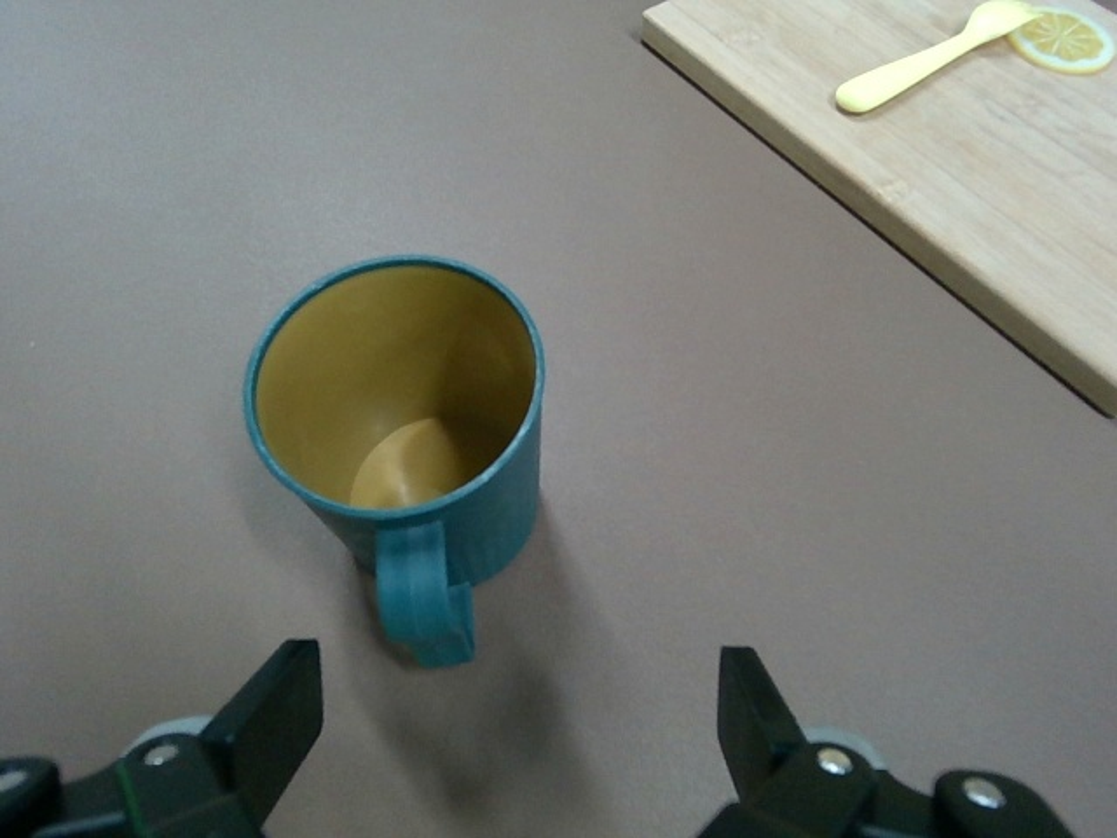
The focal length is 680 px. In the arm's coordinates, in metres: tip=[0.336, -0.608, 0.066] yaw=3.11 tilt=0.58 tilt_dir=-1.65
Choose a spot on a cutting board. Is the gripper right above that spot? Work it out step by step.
Cutting board: at (983, 170)
Where the gripper would land: (529, 714)
Error right in the picture ≈ 0.229 m
Error up in the picture ≈ 0.251 m
Picture right, in the arm's axes = (cos(yaw), sin(yaw)) = (cos(3.11), sin(3.11)) = (-1.000, 0.032)
Picture up, in the arm's axes = (-sin(yaw), cos(yaw)) = (-0.032, -1.000)
Move = error right × picture right + error up × picture up = 0.229 × (-1.000, 0.032) + 0.251 × (-0.032, -1.000) = (-0.237, -0.244) m
New position = tip + move = (0.336, -0.608) + (-0.237, -0.244) = (0.099, -0.852) m
Distance to move = √((-0.237)² + (-0.244)²) = 0.340 m
Lined up (within 0.02 m)? 0.340 ≥ 0.02, so no
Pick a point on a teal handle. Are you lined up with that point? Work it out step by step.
Teal handle: at (424, 610)
Where the gripper would land: (529, 714)
Error right in the picture ≈ -0.025 m
Error up in the picture ≈ 0.016 m
Picture right, in the arm's axes = (cos(yaw), sin(yaw)) = (cos(3.11), sin(3.11)) = (-1.000, 0.032)
Picture up, in the arm's axes = (-sin(yaw), cos(yaw)) = (-0.032, -1.000)
Move = error right × picture right + error up × picture up = -0.025 × (-1.000, 0.032) + 0.016 × (-0.032, -1.000) = (0.024, -0.017) m
New position = tip + move = (0.336, -0.608) + (0.024, -0.017) = (0.360, -0.625) m
Distance to move = √(0.024² + (-0.017)²) = 0.029 m
Lined up (within 0.02 m)? 0.029 ≥ 0.02, so no
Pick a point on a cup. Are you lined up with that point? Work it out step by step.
Cup: at (393, 384)
Where the gripper would land: (529, 714)
Error right in the picture ≈ -0.052 m
Error up in the picture ≈ 0.110 m
Picture right, in the arm's axes = (cos(yaw), sin(yaw)) = (cos(3.11), sin(3.11)) = (-1.000, 0.032)
Picture up, in the arm's axes = (-sin(yaw), cos(yaw)) = (-0.032, -1.000)
Move = error right × picture right + error up × picture up = -0.052 × (-1.000, 0.032) + 0.110 × (-0.032, -1.000) = (0.048, -0.112) m
New position = tip + move = (0.336, -0.608) + (0.048, -0.112) = (0.384, -0.720) m
Distance to move = √(0.048² + (-0.112)²) = 0.122 m
Lined up (within 0.02 m)? 0.122 ≥ 0.02, so no
